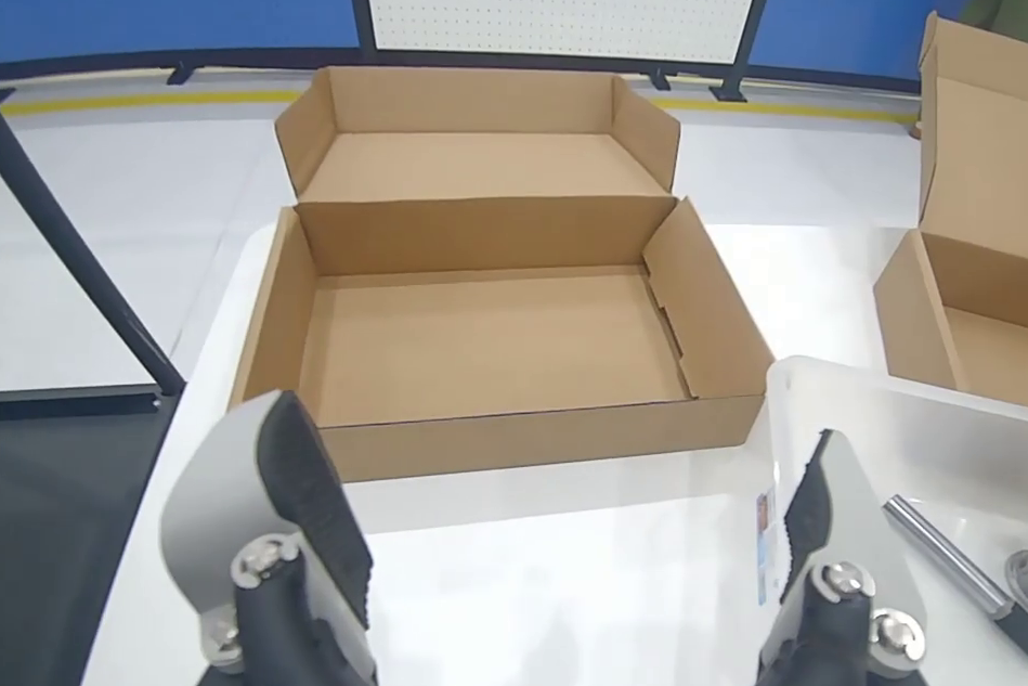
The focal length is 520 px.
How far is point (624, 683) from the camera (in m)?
0.282
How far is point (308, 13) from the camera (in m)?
1.700
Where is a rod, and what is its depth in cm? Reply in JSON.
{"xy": [1016, 622], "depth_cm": 29.3}
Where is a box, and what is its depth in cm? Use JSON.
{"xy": [486, 281], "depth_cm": 47.3}
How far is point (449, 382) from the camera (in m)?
0.405
